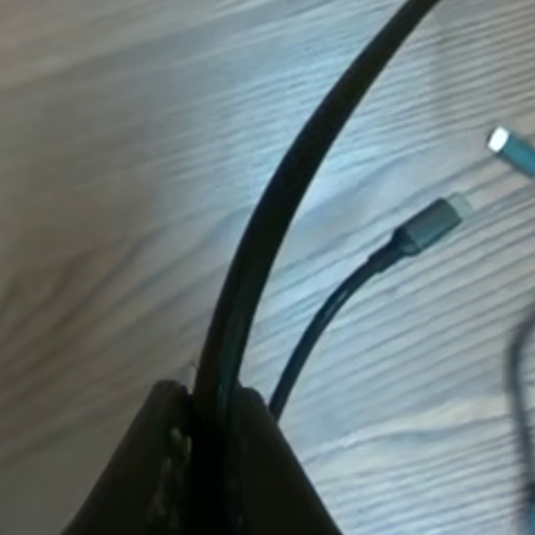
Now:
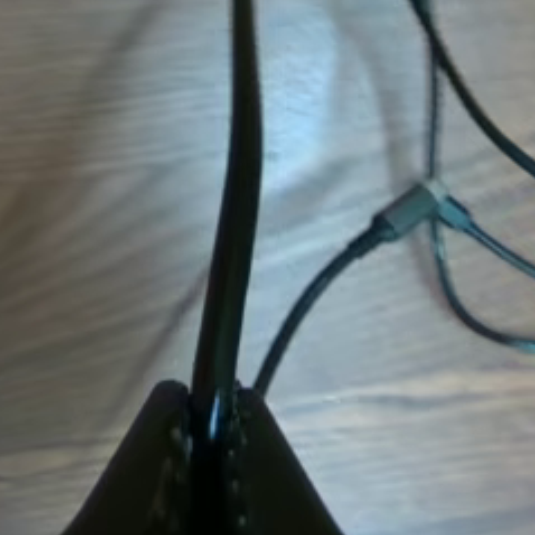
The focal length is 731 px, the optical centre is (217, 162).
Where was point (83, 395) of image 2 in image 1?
[100, 473]
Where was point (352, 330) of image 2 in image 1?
[355, 370]
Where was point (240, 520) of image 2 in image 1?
on the gripper
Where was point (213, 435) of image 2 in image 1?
on the gripper
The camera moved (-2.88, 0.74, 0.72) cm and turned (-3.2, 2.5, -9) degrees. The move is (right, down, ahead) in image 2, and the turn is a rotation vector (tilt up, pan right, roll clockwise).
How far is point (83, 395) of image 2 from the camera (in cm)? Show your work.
In image 1: (100, 473)
Lens distortion: small
With the camera's turn undone = (100, 473) rotated by (3.2, -2.5, 9) degrees = (26, 405)
Parallax in x = 26 - 83 = -57 px
Pixels from centre = 26 - 217 = -191 px
Depth = (focal length * move right - pixels from centre * move ahead) / parallax = (731 * (-2.88) - (-191) * 0.72) / (-57) = (-2105.28 - (-137.52)) / (-57) = -1967.76 / (-57) = 34.5 cm
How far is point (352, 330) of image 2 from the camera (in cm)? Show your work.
In image 1: (355, 370)
Lens distortion: small
With the camera's turn undone = (355, 370) rotated by (3.2, -2.5, 9) degrees = (290, 342)
Parallax in x = 290 - 352 = -62 px
Pixels from centre = 290 - 217 = 73 px
Depth = (focal length * move right - pixels from centre * move ahead) / parallax = (731 * (-2.88) - 73 * 0.72) / (-62) = (-2105.28 - 52.56) / (-62) = -2157.84 / (-62) = 34.8 cm
